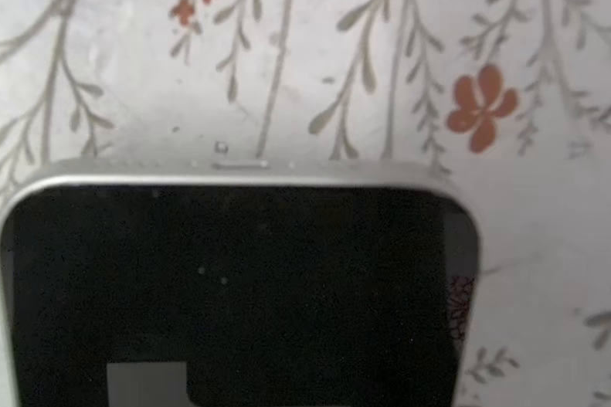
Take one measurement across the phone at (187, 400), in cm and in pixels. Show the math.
True size ≈ 7.0 cm
Opposite edges: (18, 400), (452, 400)
Apparent size = 452 − 18 = 434 px
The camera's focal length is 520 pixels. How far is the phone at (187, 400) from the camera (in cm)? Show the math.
Distance from the camera = focal length × true size ÷ apparent size = 520 × 7.0 ÷ 434 = 8.4 cm
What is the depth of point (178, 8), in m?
0.091
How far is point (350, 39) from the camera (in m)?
0.095
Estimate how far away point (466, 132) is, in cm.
10.0
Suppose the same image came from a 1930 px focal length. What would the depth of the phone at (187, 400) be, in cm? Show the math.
Distance from the camera = focal length × true size ÷ apparent size = 1930 × 7.0 ÷ 434 = 31.1 cm
